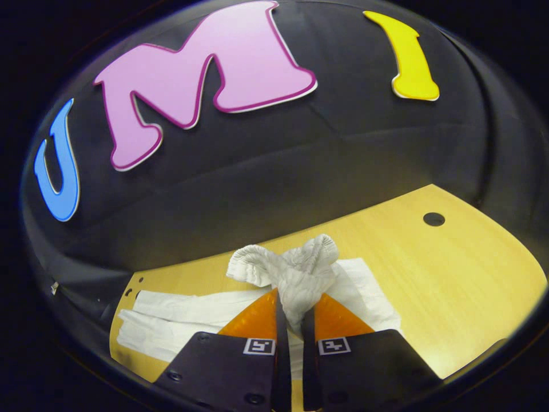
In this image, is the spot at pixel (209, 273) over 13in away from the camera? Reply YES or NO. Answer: YES.
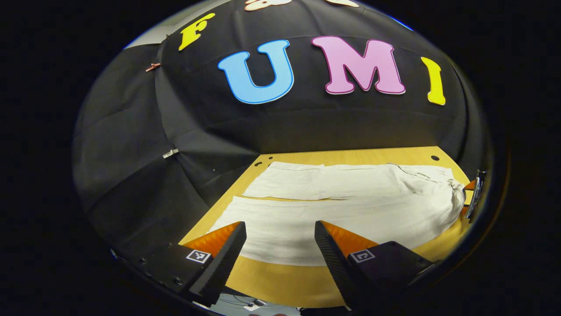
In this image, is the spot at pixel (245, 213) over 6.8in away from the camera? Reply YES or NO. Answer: YES.
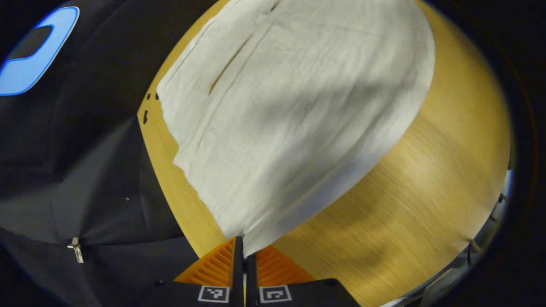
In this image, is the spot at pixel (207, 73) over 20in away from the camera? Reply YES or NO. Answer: NO.
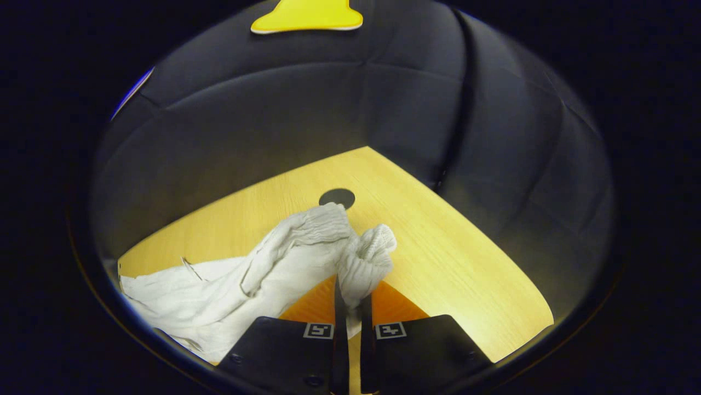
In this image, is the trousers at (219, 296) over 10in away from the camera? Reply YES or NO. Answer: NO.
